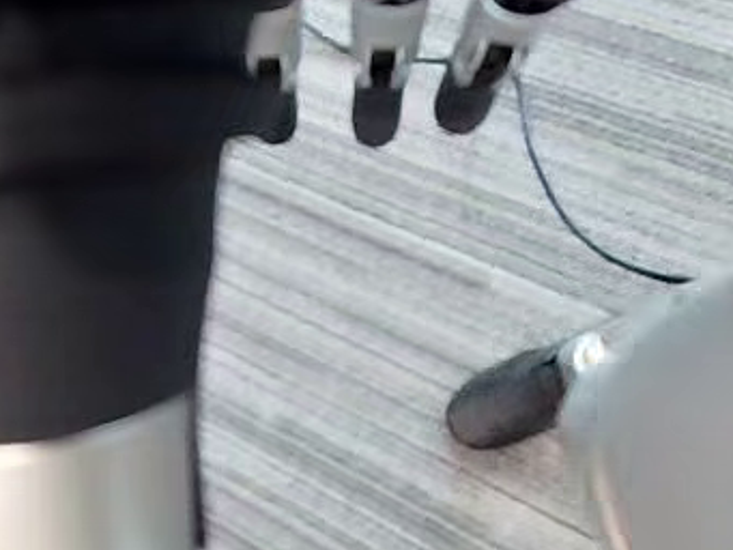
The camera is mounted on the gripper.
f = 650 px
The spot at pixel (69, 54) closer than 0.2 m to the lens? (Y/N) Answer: Y
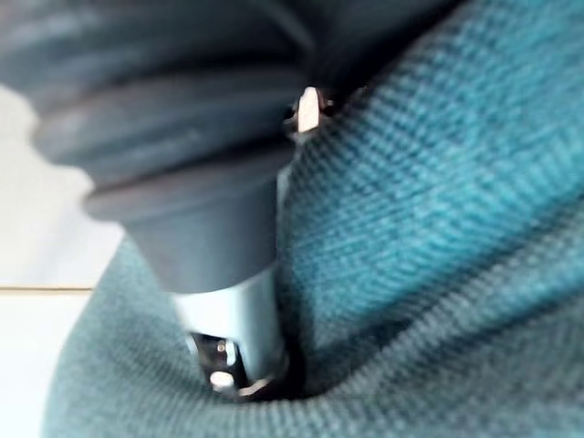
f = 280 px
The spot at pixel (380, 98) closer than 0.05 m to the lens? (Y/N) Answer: N
